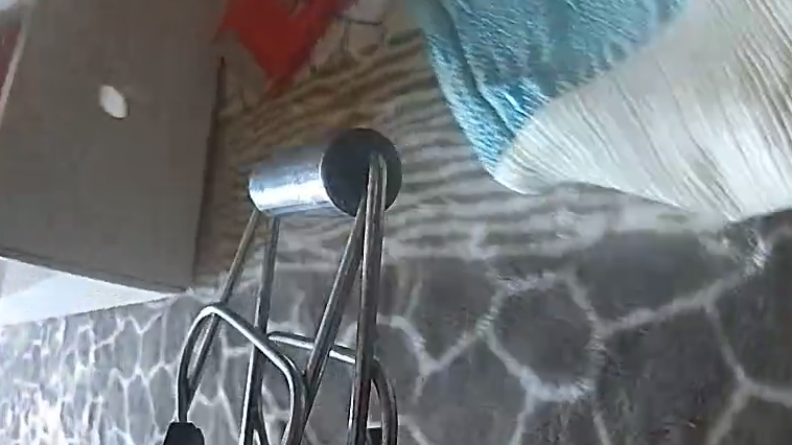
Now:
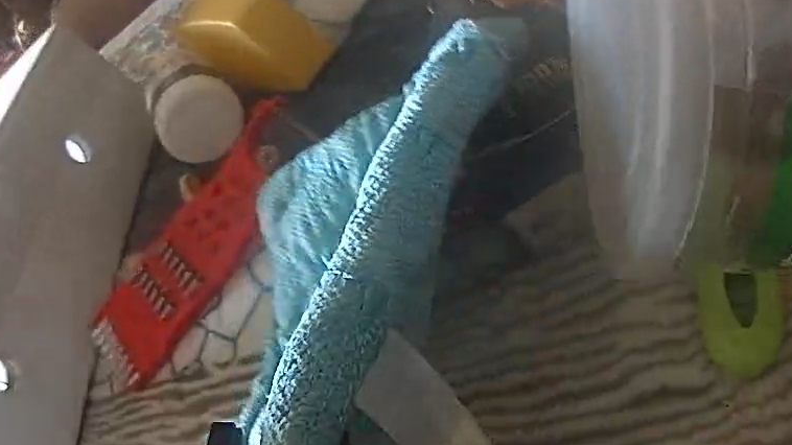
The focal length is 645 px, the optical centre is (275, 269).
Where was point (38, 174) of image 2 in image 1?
out of view
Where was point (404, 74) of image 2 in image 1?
out of view
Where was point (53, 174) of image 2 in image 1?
out of view
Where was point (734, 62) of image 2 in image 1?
moved
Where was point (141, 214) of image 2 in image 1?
out of view
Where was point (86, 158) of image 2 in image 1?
out of view
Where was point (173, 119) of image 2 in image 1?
out of view
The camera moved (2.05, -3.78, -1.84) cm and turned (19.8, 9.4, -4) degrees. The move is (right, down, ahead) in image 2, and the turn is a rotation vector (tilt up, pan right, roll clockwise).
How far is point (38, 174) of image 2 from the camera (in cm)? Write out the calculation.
Same point in image 1: out of view, so can't triangulate
Depth by eye ≈ 35.2 cm
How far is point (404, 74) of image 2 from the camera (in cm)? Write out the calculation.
Same point in image 1: out of view, so can't triangulate
Depth by eye ≈ 28.0 cm
